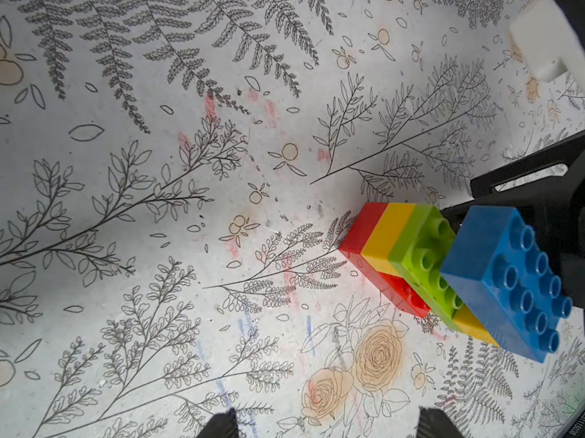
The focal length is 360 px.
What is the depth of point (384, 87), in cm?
20.9
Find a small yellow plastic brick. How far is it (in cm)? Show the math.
Location: (396, 216)
Edge pixels: (380, 271), (393, 203)
Size in the image = sqrt((393 - 380)^2 + (271 - 203)^2) = 69 px
True size: about 3.4 cm
Depth = focal length * true size / size in the image = 360 * 3.4 / 69 = 17.7 cm
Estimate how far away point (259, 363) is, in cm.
17.5
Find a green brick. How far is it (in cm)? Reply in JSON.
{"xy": [421, 249], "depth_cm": 16.0}
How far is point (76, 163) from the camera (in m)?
0.129
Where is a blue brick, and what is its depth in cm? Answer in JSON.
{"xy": [495, 269], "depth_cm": 13.1}
